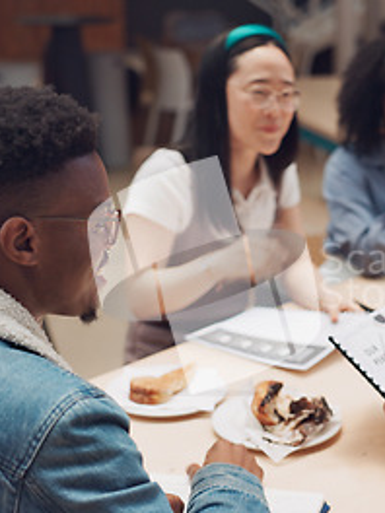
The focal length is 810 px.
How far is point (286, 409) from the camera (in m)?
1.326
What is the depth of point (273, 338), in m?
1.657
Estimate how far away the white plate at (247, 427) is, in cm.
135.0
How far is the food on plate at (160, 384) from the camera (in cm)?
143.1
